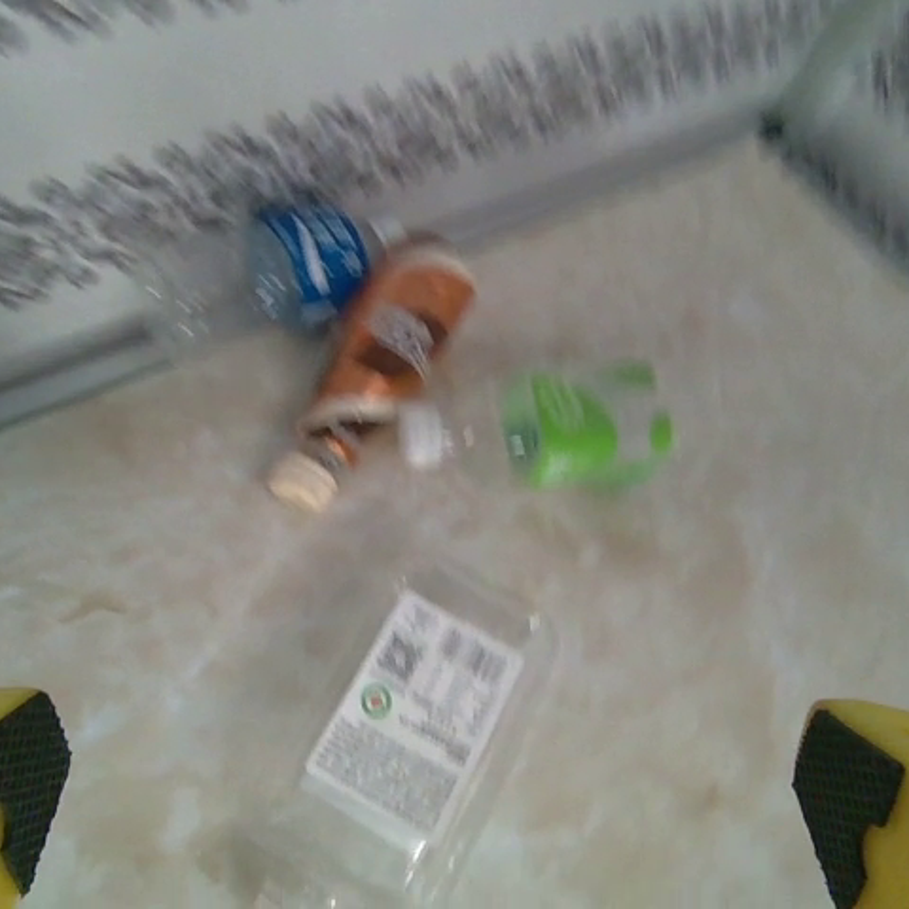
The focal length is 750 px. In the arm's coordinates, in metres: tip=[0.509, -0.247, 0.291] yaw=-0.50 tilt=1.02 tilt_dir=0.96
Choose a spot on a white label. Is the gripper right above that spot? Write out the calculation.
White label: at (417, 730)
Spot straight below the gripper: (314, 864)
Offset right in the picture ≈ 0.035 m
Offset up in the picture ≈ 0.047 m
Picture right, in the arm's axes = (cos(yaw), sin(yaw)) = (cos(-0.50), sin(-0.50)) = (0.878, -0.479)
Picture up, in the arm's axes = (-sin(yaw), cos(yaw)) = (0.479, 0.878)
Move = offset right · picture right + offset up · picture up = 0.035 · (0.878, -0.479) + 0.047 · (0.479, 0.878) = (0.053, 0.025) m
Goal = tip + move = (0.509, -0.247) + (0.053, 0.025) = (0.562, -0.222) m
Length of the move = √(0.053² + 0.025²) = 0.059 m
Lined up (within 0.02 m)? 0.059 ≥ 0.02, so no
